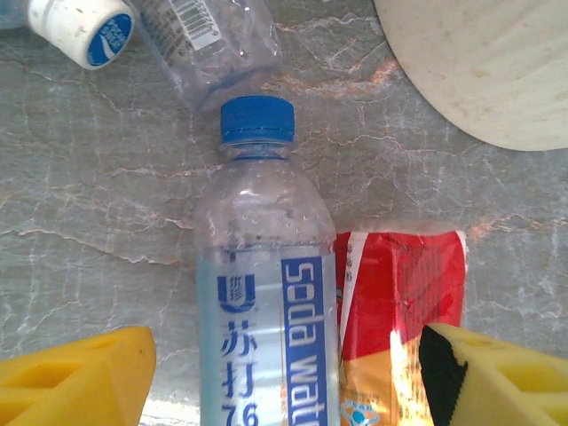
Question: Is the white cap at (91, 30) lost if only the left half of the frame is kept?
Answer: no

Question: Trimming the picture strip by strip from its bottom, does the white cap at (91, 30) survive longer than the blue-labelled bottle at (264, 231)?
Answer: yes

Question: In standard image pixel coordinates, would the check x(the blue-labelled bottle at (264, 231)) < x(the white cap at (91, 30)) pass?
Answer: no

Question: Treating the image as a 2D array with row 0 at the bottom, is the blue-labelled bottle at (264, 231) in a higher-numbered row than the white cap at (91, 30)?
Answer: no

